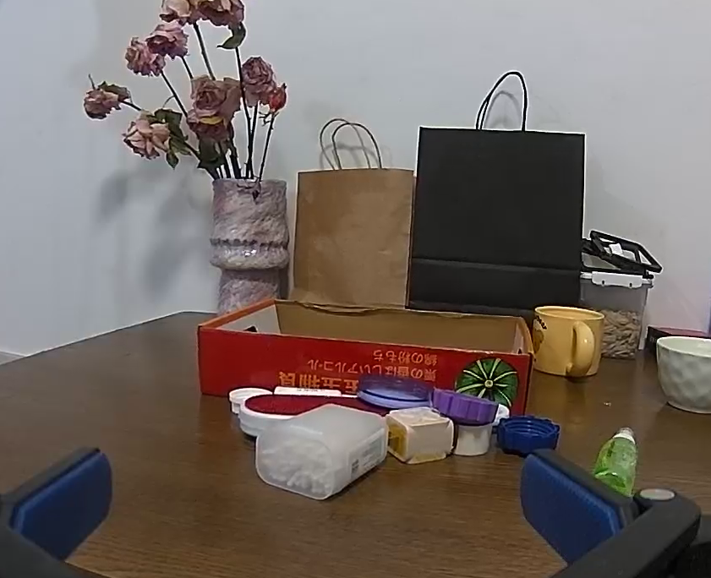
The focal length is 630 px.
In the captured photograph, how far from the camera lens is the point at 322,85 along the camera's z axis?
41.49 inches

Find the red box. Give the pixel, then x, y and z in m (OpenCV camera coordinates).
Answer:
(360,364), at (0.005, 0.071, 0.586)

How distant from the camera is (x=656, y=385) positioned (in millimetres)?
718

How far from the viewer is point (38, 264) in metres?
1.26

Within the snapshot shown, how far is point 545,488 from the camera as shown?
4.73 inches

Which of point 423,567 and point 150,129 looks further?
point 150,129

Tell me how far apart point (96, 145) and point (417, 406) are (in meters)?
0.97

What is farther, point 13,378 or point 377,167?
point 377,167

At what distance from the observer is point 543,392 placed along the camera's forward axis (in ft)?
2.25

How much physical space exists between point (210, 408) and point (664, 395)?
50.8 centimetres

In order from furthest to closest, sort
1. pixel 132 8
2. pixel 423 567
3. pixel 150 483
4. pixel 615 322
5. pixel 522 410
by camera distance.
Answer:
pixel 132 8 → pixel 615 322 → pixel 522 410 → pixel 150 483 → pixel 423 567

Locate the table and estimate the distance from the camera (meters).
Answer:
(165,532), 0.343 meters

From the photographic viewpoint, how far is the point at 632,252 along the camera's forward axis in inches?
35.12

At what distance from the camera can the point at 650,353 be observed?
2.929 feet

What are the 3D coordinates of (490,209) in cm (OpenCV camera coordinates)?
(19.7, -11.5, 89.7)

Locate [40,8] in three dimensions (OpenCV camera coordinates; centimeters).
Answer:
(-70.8, -64.9, 120.2)

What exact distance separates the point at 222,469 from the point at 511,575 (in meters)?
0.23

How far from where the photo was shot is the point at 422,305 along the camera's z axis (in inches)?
36.85

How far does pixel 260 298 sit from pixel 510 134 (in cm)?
47.4

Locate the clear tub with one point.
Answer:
(321, 450)
